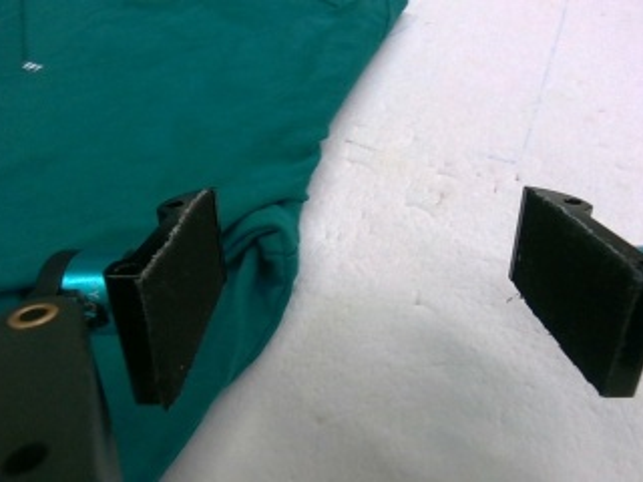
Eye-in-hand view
- the cloth at pixel (59, 121) camera distance (cm): 19
- point (189, 408) distance from viewpoint (cm): 11
- lens-to-point (621, 107) distance (cm): 18
- range offset point (39, 203) behind point (461, 368) (cm): 4
- point (304, 368) farther than point (593, 227) by (cm): 4
- point (111, 296) distance to camera (cm): 7
- Euclidean point (621, 107)–the cloth at pixel (59, 121) (cm): 24
- range point (189, 408) to point (111, 296) (cm): 5
